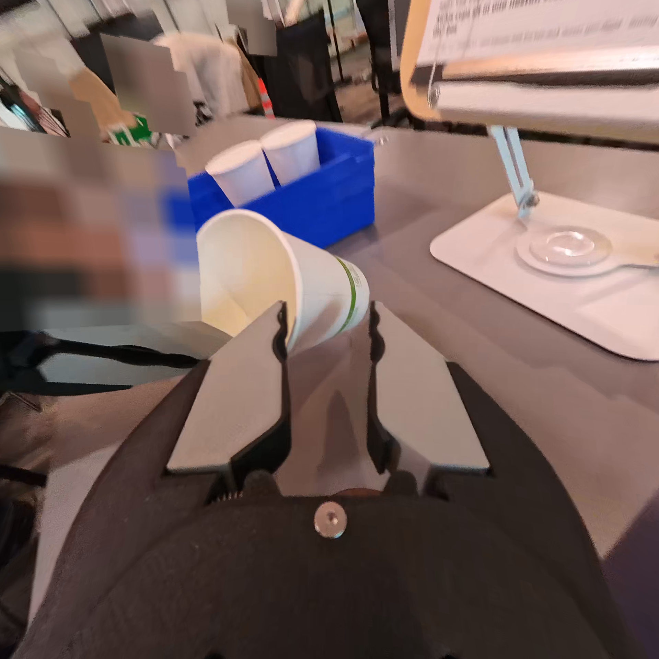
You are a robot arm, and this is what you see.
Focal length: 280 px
[request] How far into the scene is the grey worktop at (x=501, y=367), counting from the camera? Reply in plain English.
[reply] Around 21.9 centimeters.
[request] What is the depth value of the white document stand at (x=534, y=271)? Reply in plain English.
[reply] It's roughly 26.8 centimeters from the lens.
[request] Compute the norm of the vector from the white document stand at (x=534, y=271) to the grey worktop at (x=501, y=367). Reply in plain English.
[reply] Just about 11.8 centimeters.
